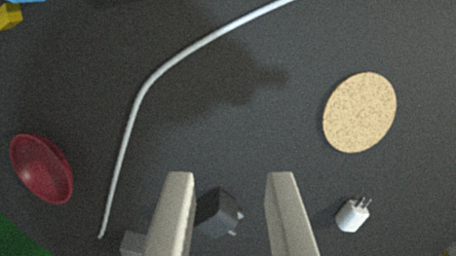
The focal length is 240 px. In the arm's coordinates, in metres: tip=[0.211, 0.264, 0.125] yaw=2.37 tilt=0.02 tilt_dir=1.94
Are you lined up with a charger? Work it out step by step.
Charger: at (216, 214)
Spot straight below the gripper: (228, 102)
Gap right in the picture ≈ -0.011 m
Gap up in the picture ≈ -0.097 m
Picture right, in the arm's axes = (cos(yaw), sin(yaw)) = (cos(2.37), sin(2.37)) = (-0.717, 0.697)
Picture up, in the arm's axes = (-sin(yaw), cos(yaw)) = (-0.697, -0.717)
Move = gap right × picture right + gap up × picture up = -0.011 × (-0.717, 0.697) + (-0.097) × (-0.697, -0.717) = (0.075, 0.062) m
Goal = tip + move = (0.211, 0.264) + (0.075, 0.062) = (0.286, 0.326) m
Length of the move = √(0.075² + 0.062²) = 0.097 m
Lined up (within 0.02 m)? 0.097 ≥ 0.02, so no
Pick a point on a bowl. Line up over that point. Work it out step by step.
Bowl: at (42, 167)
Spot straight below the gripper: (228, 102)
Gap right in the picture ≈ -0.236 m
Gap up in the picture ≈ -0.082 m
Picture right, in the arm's axes = (cos(yaw), sin(yaw)) = (cos(2.37), sin(2.37)) = (-0.717, 0.697)
Picture up, in the arm's axes = (-sin(yaw), cos(yaw)) = (-0.697, -0.717)
Move = gap right × picture right + gap up × picture up = -0.236 × (-0.717, 0.697) + (-0.082) × (-0.697, -0.717) = (0.226, -0.106) m
Goal = tip + move = (0.211, 0.264) + (0.226, -0.106) = (0.437, 0.158) m
Length of the move = √(0.226² + (-0.106)²) = 0.250 m
Lined up already (within 0.02 m)? 0.250 ≥ 0.02, so no
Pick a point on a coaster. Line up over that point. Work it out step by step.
Coaster: at (359, 112)
Spot straight below the gripper: (228, 102)
Gap right in the picture ≈ 0.127 m
Gap up in the picture ≈ -0.007 m
Picture right, in the arm's axes = (cos(yaw), sin(yaw)) = (cos(2.37), sin(2.37)) = (-0.717, 0.697)
Picture up, in the arm's axes = (-sin(yaw), cos(yaw)) = (-0.697, -0.717)
Move = gap right × picture right + gap up × picture up = 0.127 × (-0.717, 0.697) + (-0.007) × (-0.697, -0.717) = (-0.086, 0.094) m
Goal = tip + move = (0.211, 0.264) + (-0.086, 0.094) = (0.125, 0.358) m
Length of the move = √((-0.086)² + 0.094²) = 0.127 m
Lined up already (within 0.02 m)? 0.127 ≥ 0.02, so no
